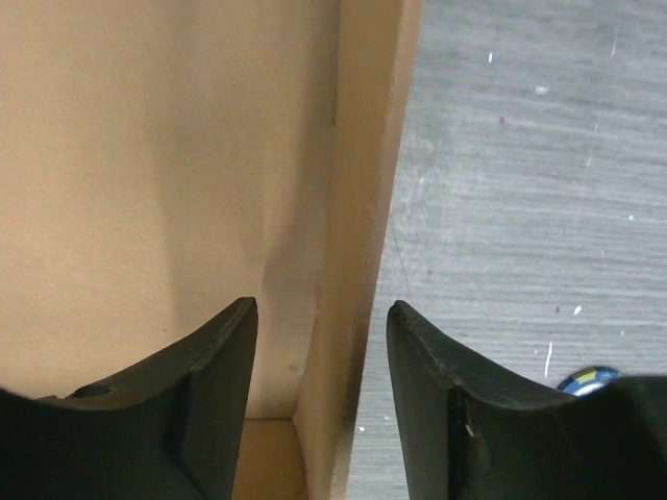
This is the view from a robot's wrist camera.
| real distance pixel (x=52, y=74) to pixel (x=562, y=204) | 17.6 cm |
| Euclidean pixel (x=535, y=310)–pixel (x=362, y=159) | 10.6 cm |
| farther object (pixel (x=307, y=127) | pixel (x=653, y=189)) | Pixel (x=653, y=189) |
